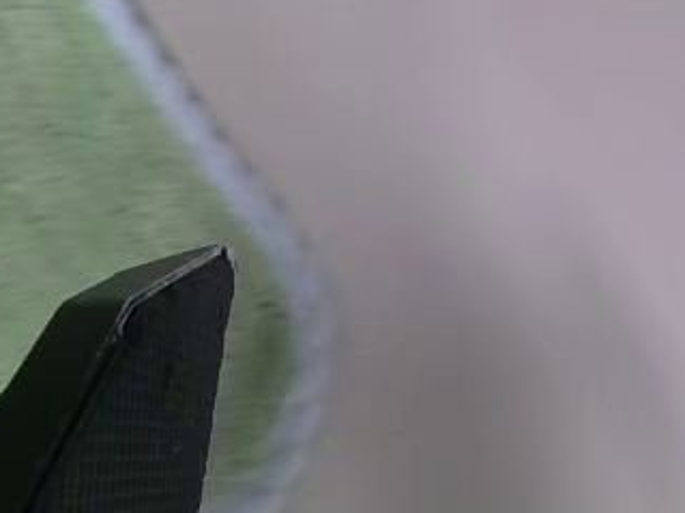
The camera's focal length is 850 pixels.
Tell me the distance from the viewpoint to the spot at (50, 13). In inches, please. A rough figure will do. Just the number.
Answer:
6
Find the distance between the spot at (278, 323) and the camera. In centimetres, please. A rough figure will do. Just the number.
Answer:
15
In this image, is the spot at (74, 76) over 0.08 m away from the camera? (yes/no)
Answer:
Yes
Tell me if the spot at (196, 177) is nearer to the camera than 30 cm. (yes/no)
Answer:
Yes
